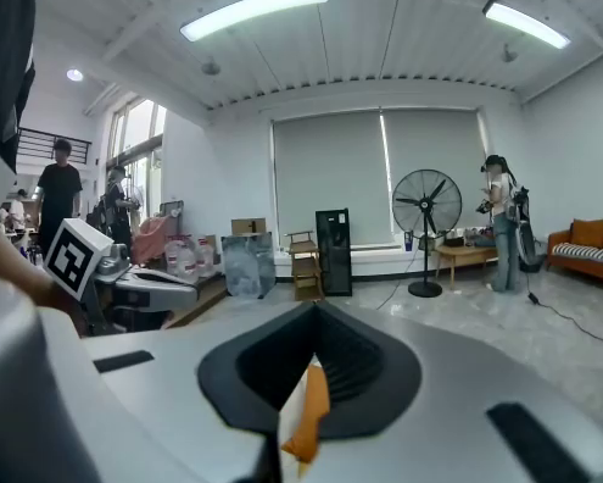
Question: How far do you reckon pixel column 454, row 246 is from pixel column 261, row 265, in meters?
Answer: ~2.588 meters

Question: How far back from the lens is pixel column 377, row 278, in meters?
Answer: ~2.520 meters

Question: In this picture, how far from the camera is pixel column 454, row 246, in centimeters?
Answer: ~200.0 centimeters

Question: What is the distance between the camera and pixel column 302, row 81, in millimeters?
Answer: ~2019 millimeters

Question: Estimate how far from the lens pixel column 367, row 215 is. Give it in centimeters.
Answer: ~260.1 centimeters

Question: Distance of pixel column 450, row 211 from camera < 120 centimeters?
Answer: nope

